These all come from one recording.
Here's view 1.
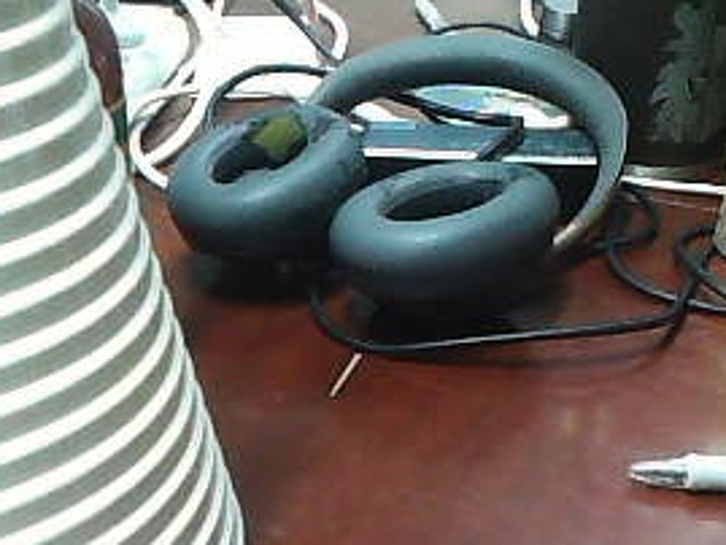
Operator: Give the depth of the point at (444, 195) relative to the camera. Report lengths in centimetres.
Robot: 48.3 centimetres
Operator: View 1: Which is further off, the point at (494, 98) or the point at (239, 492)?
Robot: the point at (494, 98)
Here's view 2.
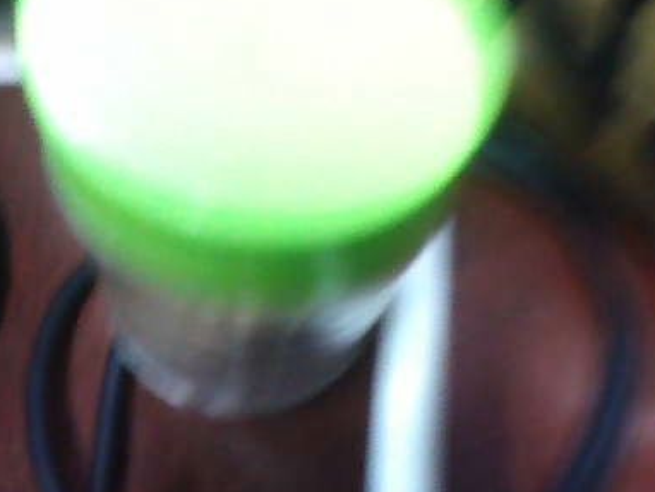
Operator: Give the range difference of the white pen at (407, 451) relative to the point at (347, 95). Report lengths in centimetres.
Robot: 4.9 centimetres
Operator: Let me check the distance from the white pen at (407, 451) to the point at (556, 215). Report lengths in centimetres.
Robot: 6.5 centimetres
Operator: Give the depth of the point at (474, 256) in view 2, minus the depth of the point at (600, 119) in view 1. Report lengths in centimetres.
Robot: -40.1 centimetres
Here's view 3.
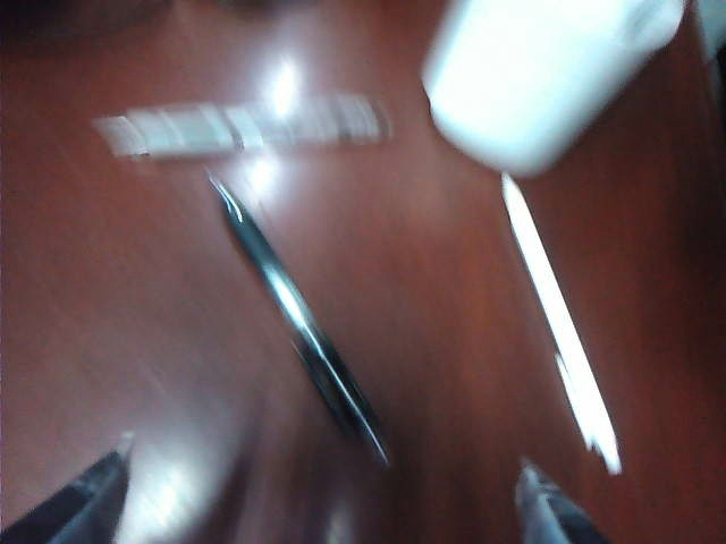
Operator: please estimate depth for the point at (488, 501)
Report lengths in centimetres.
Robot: 22.2 centimetres
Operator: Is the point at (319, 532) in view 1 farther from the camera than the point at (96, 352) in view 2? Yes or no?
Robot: yes
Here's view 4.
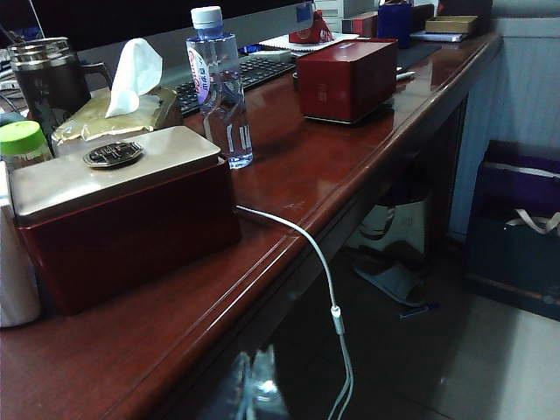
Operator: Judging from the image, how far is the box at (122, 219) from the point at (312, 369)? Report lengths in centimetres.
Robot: 95.0 centimetres
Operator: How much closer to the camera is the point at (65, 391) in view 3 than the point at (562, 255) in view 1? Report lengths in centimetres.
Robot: 31.6 centimetres
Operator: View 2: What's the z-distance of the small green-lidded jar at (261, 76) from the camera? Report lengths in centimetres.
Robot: 7.9 centimetres
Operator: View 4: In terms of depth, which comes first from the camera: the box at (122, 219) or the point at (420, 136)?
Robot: the box at (122, 219)
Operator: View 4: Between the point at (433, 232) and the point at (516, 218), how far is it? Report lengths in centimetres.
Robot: 32.1 centimetres
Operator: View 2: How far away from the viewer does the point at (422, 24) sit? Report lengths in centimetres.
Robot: 8.3 centimetres
